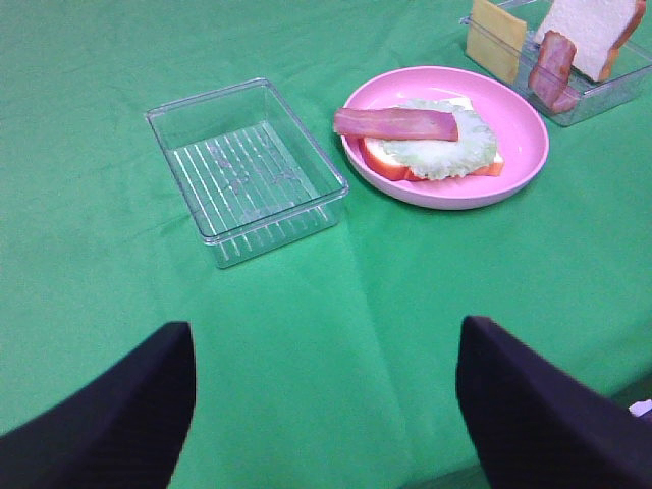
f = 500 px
farther of the spot at pixel 35,196 and the spot at pixel 136,319 ... the spot at pixel 35,196
lens-to-spot at pixel 464,216 distance ... 47 centimeters
the spot at pixel 102,269 or the spot at pixel 159,386 nearer camera ... the spot at pixel 159,386
the spot at pixel 380,271 distance from viewpoint ... 43 centimeters
Euclidean distance the spot at pixel 136,319 to the spot at pixel 34,336 ... 8 centimeters
